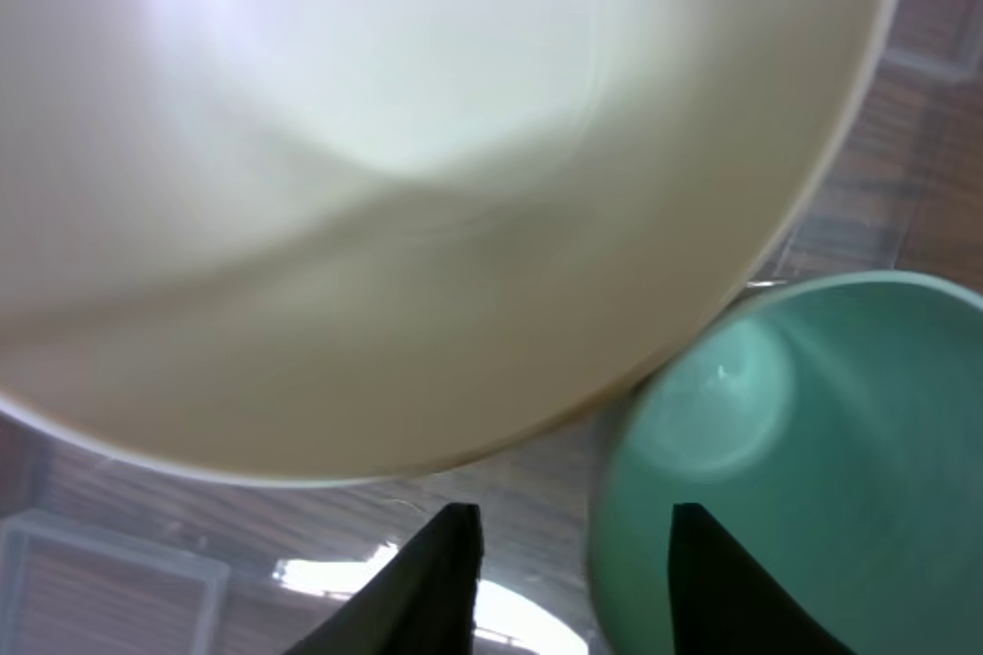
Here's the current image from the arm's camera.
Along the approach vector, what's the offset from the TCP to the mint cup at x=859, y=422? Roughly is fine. 5 cm.
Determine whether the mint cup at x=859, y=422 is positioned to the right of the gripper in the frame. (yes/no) Yes.
